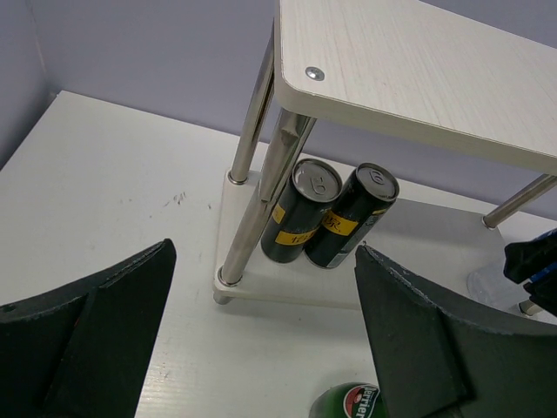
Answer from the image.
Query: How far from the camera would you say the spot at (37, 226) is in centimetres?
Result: It's roughly 44.7cm from the lens.
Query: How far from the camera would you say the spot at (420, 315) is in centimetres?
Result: It's roughly 8.3cm from the lens.
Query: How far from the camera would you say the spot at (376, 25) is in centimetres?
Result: It's roughly 26.4cm from the lens.
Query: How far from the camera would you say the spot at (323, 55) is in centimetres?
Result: It's roughly 21.4cm from the lens.
